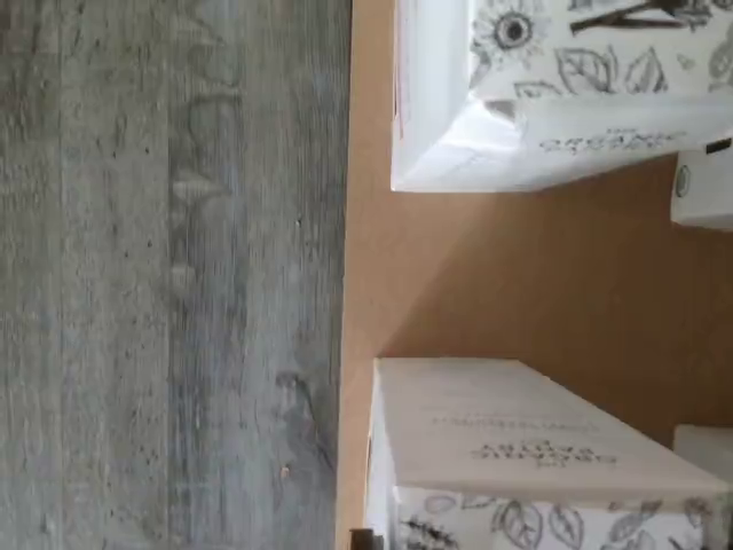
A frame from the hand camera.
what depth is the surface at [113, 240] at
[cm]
37

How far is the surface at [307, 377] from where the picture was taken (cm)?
38

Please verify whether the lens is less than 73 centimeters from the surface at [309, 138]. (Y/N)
Y

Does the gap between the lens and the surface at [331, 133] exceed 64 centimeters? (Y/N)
N

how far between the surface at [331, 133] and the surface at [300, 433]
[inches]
6

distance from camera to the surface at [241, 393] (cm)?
38

